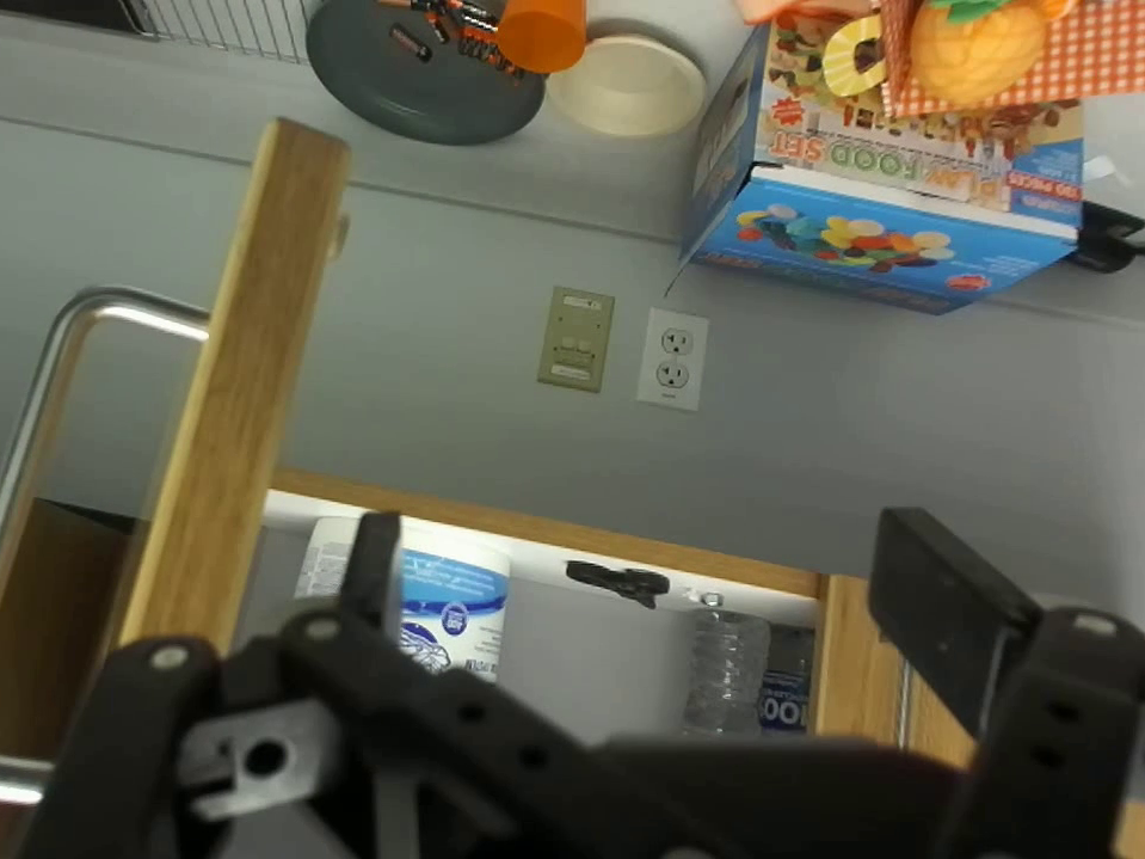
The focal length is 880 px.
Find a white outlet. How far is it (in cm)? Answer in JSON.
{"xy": [672, 360], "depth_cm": 99.1}
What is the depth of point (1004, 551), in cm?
94.3
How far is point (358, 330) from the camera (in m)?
1.003
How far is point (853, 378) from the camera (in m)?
0.989
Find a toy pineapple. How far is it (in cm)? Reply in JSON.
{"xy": [977, 54], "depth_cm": 65.4}
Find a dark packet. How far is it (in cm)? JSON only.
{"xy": [786, 686], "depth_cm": 75.6}
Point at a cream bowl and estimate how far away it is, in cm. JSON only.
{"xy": [625, 86], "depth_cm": 92.2}
